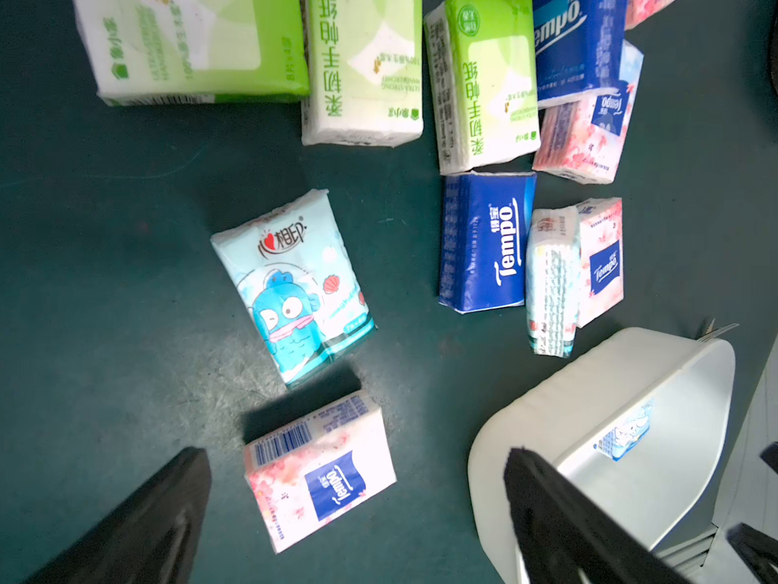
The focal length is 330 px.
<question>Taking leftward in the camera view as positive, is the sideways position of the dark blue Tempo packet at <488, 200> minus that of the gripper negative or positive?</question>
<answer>negative</answer>
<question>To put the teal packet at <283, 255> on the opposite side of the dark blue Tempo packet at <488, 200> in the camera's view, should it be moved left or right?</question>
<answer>right</answer>
